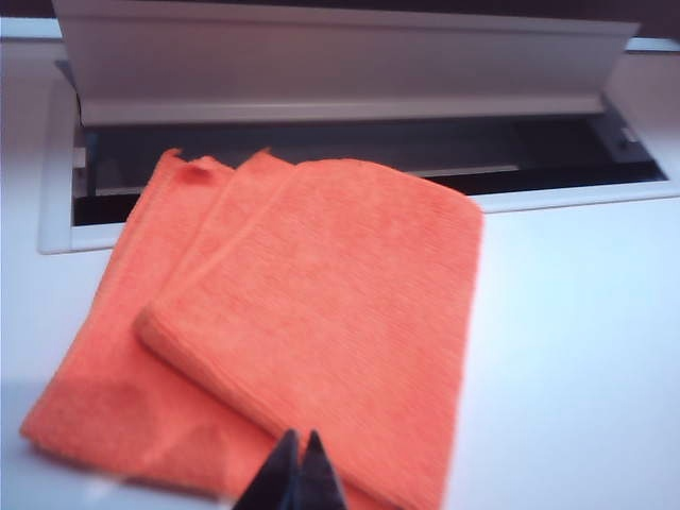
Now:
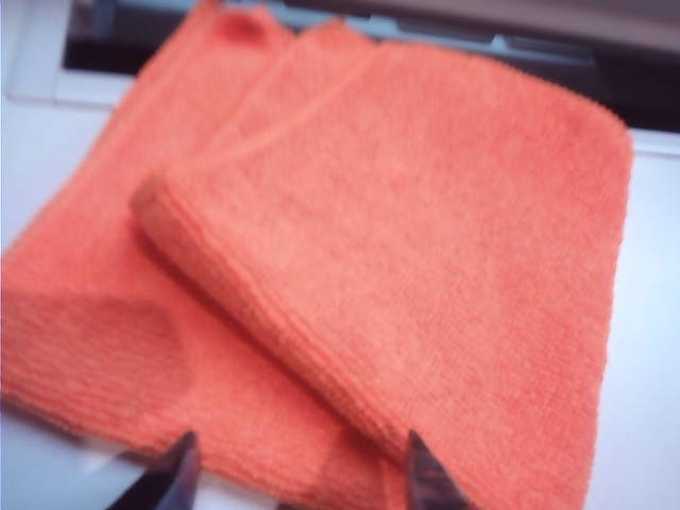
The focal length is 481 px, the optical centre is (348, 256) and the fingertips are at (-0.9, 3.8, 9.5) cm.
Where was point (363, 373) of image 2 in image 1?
[289, 411]
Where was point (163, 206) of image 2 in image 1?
[153, 327]
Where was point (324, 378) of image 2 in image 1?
[263, 419]
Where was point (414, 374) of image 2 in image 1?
[326, 406]
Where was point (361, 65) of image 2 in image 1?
[282, 186]
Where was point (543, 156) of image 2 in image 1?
[415, 235]
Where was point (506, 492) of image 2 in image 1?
[388, 476]
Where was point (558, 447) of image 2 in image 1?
[426, 442]
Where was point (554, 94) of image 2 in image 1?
[420, 186]
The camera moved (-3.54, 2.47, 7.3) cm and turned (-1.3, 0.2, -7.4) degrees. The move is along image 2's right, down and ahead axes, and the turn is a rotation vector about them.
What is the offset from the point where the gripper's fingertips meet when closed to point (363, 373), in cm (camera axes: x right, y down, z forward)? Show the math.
Same point in image 1: (289, 411)
Lens distortion: small
With the camera's turn undone = (289, 411) rotated by (1.3, -0.2, 7.4) degrees = (269, 390)
Shift in x = 269 - 363 = -94 px
Pixels from centre = 269 - 348 = -79 px
Depth = (focal length * move right - pixels from centre * move ahead) / shift = (481 * (-3.54) - (-79) * 7.3) / (-94) = (-1702.74 - (-576.7)) / (-94) = -1126.04 / (-94) = 12.0 cm
Right of the camera = (x - centre x) * depth / focal length = (363 - 348) * 12.0 / 481 = 0.4 cm
Down from the camera = (y - centre y) * depth / focal length = (373 - 256) * 12.0 / 481 = 2.9 cm
From the fingertips = (right, down, depth) - fingertips = (0.4, 2.9, 12.0) - (-0.9, 3.8, 9.5) = (1.3, -0.9, 2.5) cm
Between the fingers? no
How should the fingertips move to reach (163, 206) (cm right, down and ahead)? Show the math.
Same point in image 1: (153, 327)
Lens distortion: small
With the camera's turn undone = (153, 327) rotated by (1.3, -0.2, 7.4) degrees = (145, 290)
Shift in y = 290 - 206 = 84 px
Pixels from centre = 290 - 256 = 34 px
Depth = (focal length * move down - pixels from centre * move ahead) / shift = (481 * 2.47 - 34 * 7.3) / 84 = (1188.07 - 248.2) / 84 = 939.87 / 84 = 11.2 cm
Right of the camera = (x - centre x) * depth / focal length = (163 - 348) * 11.2 / 481 = -4.3 cm
Down from the camera = (y - centre y) * depth / focal length = (206 - 256) * 11.2 / 481 = -1.2 cm
From the fingertips = (right, down, depth) - fingertips = (-4.3, -1.2, 11.2) - (-0.9, 3.8, 9.5) = (-3.4, -5.0, 1.7) cm
Between the fingers? no
